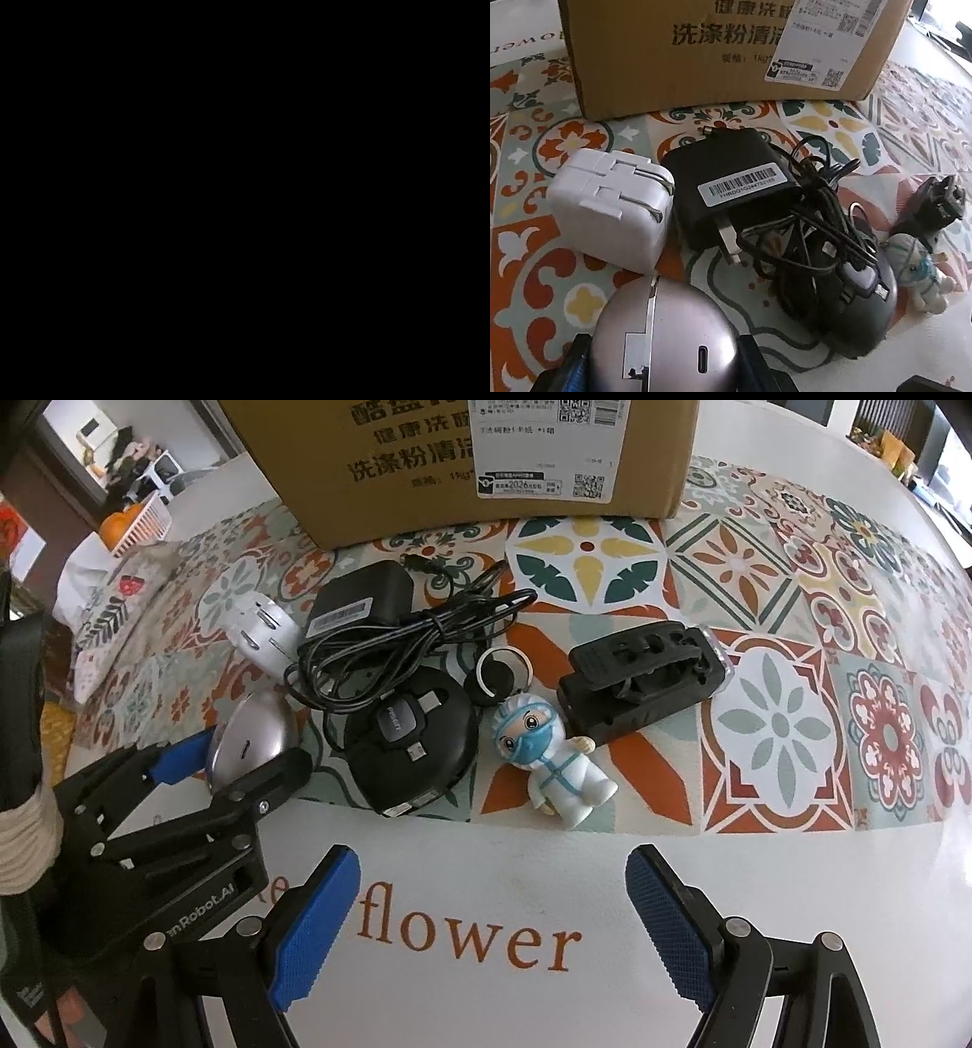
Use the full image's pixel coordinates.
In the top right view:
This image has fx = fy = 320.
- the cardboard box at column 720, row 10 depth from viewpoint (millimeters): 151
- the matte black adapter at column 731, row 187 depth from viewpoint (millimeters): 135
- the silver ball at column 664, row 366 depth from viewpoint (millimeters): 84
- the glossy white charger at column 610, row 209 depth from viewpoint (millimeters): 101
